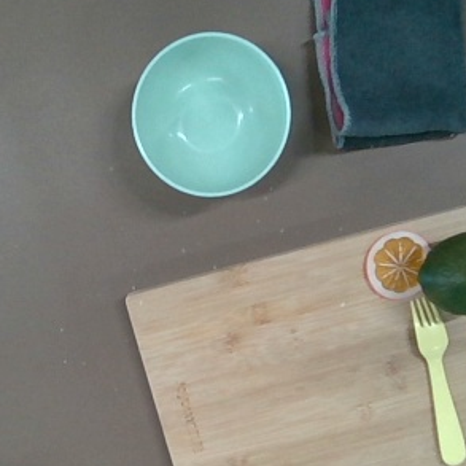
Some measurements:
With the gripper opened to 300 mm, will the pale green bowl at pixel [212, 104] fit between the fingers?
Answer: Yep
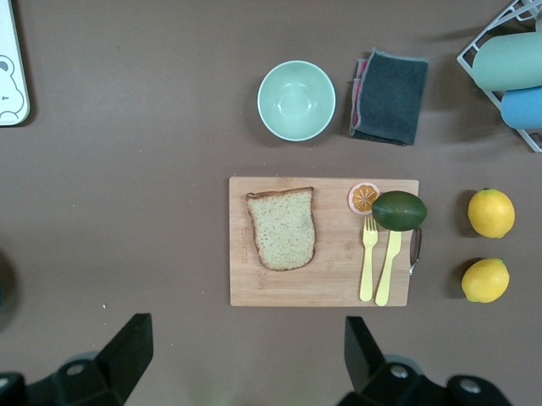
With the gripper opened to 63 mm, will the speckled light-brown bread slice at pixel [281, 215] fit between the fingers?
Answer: Nope
